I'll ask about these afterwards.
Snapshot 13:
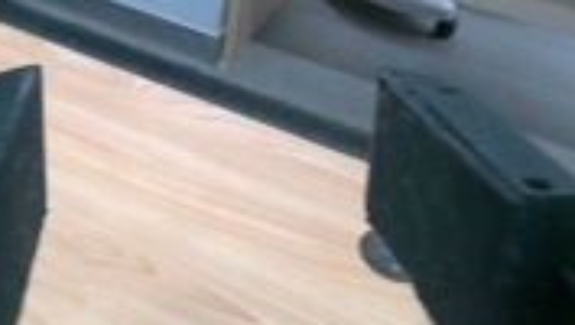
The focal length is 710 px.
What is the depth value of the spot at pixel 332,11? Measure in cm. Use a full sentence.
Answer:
By my estimate, the spot at pixel 332,11 is 208.4 cm from the camera.
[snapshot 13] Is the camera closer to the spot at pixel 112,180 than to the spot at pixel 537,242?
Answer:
No.
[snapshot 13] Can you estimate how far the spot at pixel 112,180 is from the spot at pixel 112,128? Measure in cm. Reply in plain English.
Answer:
Straight-line distance, the spot at pixel 112,128 to the spot at pixel 112,180: 6.2 cm.
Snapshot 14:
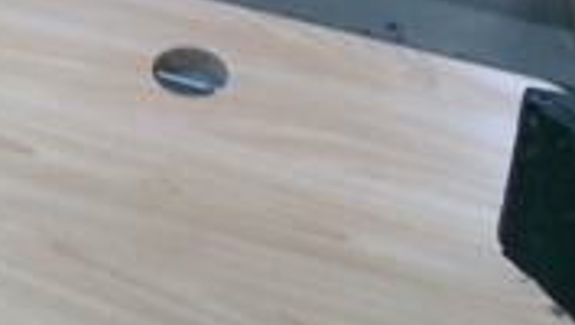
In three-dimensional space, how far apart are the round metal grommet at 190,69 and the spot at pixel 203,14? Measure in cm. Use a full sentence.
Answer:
In the real scene, the round metal grommet at 190,69 and the spot at pixel 203,14 are separated by 6.3 cm, point to point.
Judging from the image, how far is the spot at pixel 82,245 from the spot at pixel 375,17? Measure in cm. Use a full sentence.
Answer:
The distance separating the spot at pixel 82,245 and the spot at pixel 375,17 is roughly 136.0 cm.
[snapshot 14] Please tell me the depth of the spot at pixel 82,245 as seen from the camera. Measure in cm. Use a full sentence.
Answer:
The distance from the camera to the spot at pixel 82,245 is 35.1 cm.
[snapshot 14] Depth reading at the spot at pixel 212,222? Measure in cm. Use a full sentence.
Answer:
From the lens, the spot at pixel 212,222 is about 37.8 cm away.
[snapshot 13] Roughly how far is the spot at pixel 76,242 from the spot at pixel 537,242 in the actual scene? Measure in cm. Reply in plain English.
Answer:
Straight-line distance, the spot at pixel 76,242 to the spot at pixel 537,242: 42.6 cm.
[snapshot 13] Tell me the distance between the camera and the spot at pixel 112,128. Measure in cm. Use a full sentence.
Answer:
Relative to the camera, the spot at pixel 112,128 sits at a depth of 56.4 cm.
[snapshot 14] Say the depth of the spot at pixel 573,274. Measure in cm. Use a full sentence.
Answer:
From where the picture was taken, the spot at pixel 573,274 is about 9.3 cm away.
